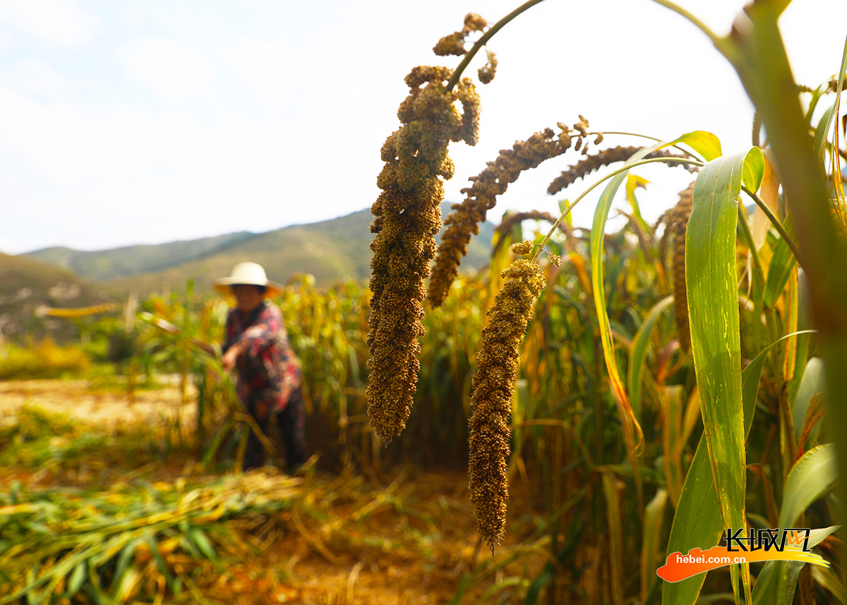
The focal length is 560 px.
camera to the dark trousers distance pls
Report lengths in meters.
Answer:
3.98 m
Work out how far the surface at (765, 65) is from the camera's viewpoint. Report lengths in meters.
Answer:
0.93 m
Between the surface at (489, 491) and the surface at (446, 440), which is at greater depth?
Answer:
the surface at (446, 440)
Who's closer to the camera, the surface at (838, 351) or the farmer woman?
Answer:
the surface at (838, 351)
